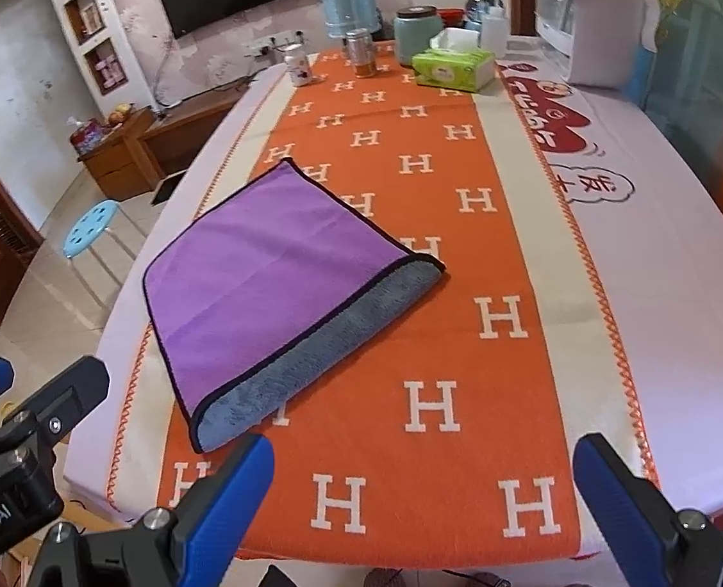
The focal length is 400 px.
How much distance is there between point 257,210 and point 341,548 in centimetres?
42.3

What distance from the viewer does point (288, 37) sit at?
198.0cm

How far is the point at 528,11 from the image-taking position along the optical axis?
123.8 cm

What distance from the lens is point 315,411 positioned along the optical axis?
12.92 inches

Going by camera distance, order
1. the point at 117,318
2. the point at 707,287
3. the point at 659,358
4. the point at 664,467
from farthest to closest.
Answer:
1. the point at 117,318
2. the point at 707,287
3. the point at 659,358
4. the point at 664,467

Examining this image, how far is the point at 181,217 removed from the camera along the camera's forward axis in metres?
0.58

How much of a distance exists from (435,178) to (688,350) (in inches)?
14.36

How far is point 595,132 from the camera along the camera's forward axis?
510mm

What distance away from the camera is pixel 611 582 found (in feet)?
2.03

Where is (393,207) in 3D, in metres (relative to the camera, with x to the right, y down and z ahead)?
(0.038, -0.105, 0.469)

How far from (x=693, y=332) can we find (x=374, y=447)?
0.33 meters

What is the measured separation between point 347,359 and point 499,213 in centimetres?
24.2

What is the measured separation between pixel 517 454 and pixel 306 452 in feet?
0.56

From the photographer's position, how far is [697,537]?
0.05 metres

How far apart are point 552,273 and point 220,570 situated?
0.38 m

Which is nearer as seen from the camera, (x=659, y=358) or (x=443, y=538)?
(x=443, y=538)

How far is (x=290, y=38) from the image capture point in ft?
6.51

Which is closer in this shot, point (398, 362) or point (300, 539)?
point (300, 539)

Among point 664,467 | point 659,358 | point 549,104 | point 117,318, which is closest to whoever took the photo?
point 664,467

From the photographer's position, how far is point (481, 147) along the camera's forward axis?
52.0 centimetres

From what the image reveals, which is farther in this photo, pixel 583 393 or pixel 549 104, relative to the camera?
pixel 549 104

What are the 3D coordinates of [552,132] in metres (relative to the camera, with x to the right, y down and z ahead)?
(0.286, -0.260, 0.522)

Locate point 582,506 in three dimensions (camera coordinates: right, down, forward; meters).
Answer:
(0.160, 0.158, 0.225)
